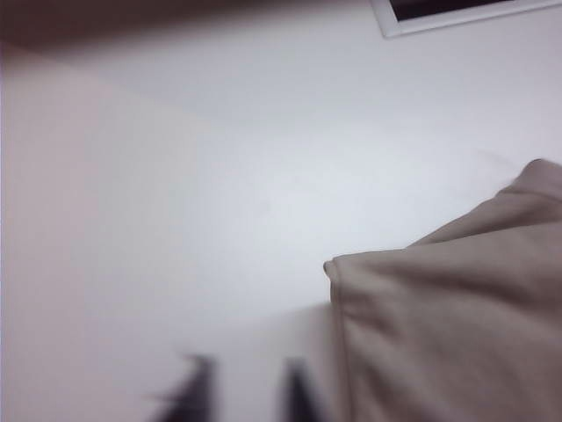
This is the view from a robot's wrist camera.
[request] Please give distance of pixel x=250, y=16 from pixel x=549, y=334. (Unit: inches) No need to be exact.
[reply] 12 inches
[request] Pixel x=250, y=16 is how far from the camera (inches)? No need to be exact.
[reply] 13 inches
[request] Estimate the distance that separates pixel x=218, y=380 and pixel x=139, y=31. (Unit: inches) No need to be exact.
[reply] 11 inches
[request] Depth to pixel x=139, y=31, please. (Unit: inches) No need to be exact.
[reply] 13 inches
